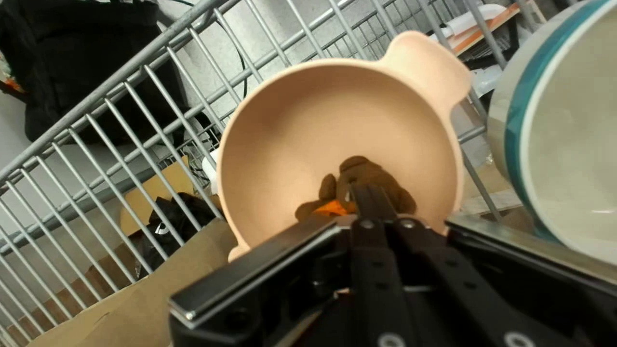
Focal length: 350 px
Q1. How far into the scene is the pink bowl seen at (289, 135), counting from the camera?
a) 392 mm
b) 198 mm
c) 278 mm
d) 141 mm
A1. b)

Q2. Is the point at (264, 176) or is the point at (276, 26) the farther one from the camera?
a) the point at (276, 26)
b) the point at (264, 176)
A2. a)

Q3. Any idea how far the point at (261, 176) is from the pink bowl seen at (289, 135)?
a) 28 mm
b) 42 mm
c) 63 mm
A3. a)

